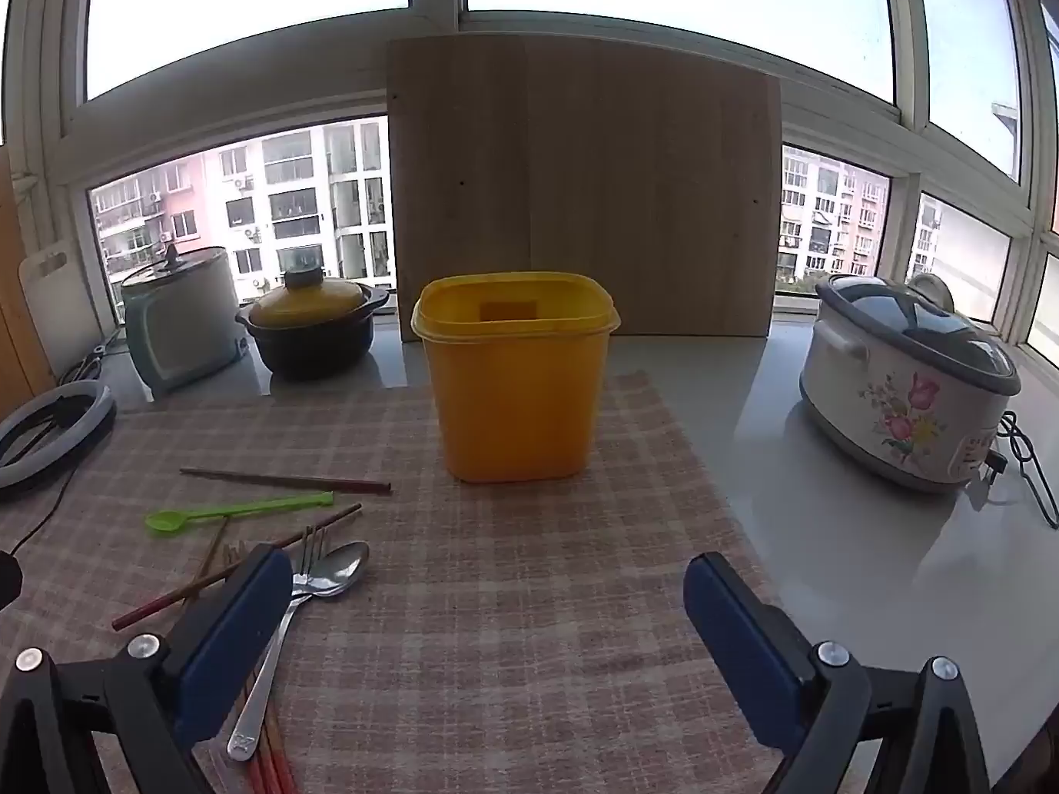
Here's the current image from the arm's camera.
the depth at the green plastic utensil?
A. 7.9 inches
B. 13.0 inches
B. 13.0 inches
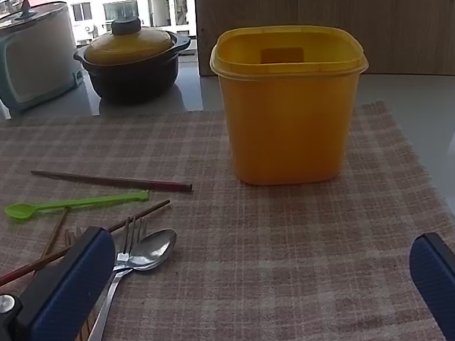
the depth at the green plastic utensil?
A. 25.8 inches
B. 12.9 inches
B. 12.9 inches
